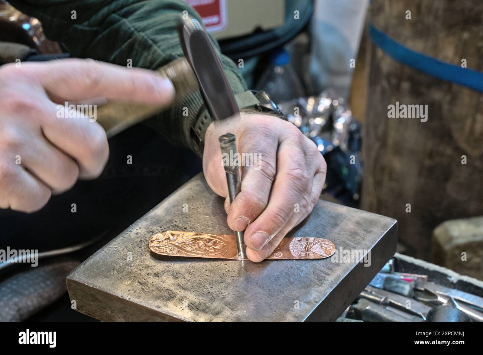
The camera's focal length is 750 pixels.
At what distance from the camera does the steel anvil block appear?
A: 1.104 m
B: 0.311 m
C: 0.586 m
D: 2.078 m
-> C: 0.586 m
the depth at the copper strip?
A: 0.617 m
B: 0.357 m
-> A: 0.617 m
Is distance camera to the spot at pixel column 167, row 289 smaller than 1 m?
A: No
B: Yes
-> B: Yes
If I drew a straight line from the wristwatch at column 242, row 103 to the copper strip at column 229, row 246, how long would it be?
A: 0.152 m
B: 0.080 m
C: 0.042 m
D: 0.022 m
-> A: 0.152 m
Would you say the spot at pixel column 454, row 200 or the wristwatch is farther from the camera?
A: the spot at pixel column 454, row 200
B: the wristwatch
-> A: the spot at pixel column 454, row 200
